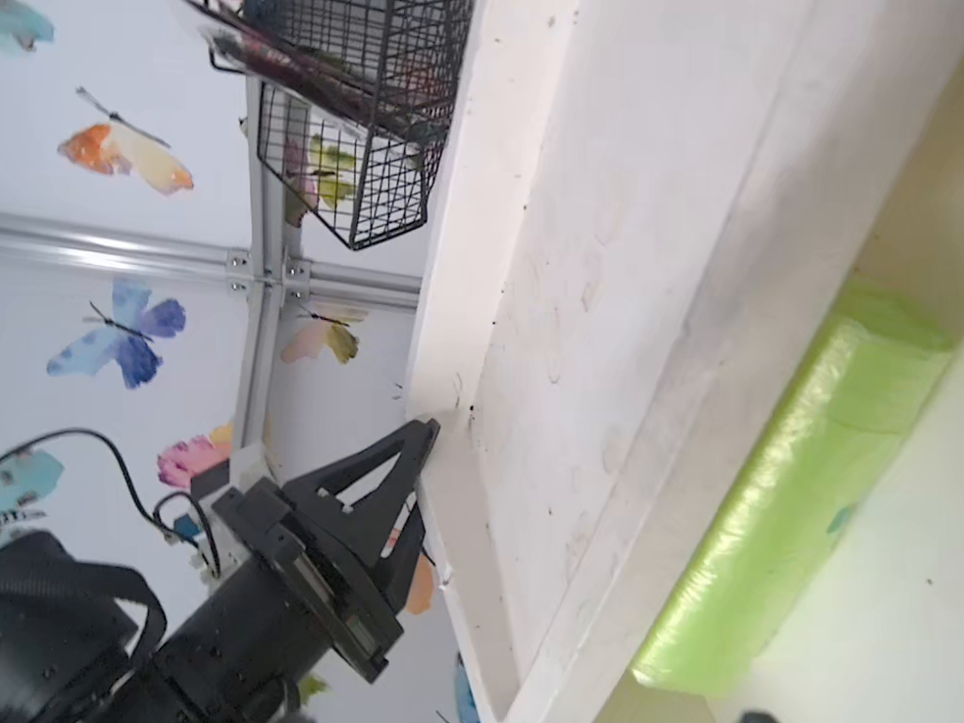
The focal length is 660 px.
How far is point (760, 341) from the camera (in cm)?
13.6
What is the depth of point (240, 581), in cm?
29.8
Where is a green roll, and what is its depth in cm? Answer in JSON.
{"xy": [874, 364], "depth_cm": 16.3}
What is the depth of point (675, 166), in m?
0.184
